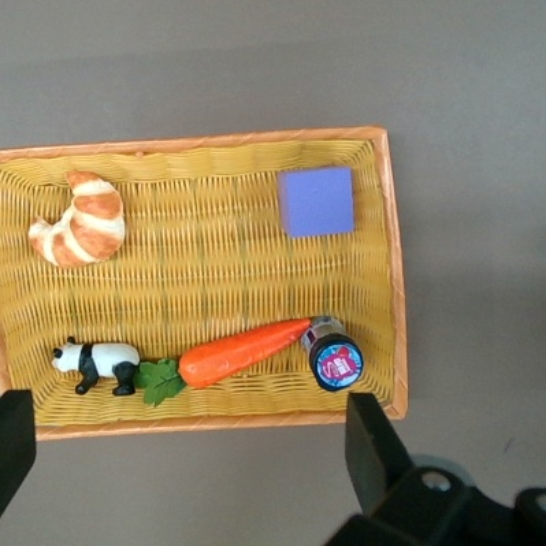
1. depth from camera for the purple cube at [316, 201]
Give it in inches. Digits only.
19
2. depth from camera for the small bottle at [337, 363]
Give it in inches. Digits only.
19
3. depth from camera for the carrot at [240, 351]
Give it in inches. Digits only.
21
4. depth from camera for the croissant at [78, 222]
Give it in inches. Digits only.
20
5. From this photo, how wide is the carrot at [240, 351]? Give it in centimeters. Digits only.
3
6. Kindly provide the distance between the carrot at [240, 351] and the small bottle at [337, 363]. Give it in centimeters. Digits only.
10
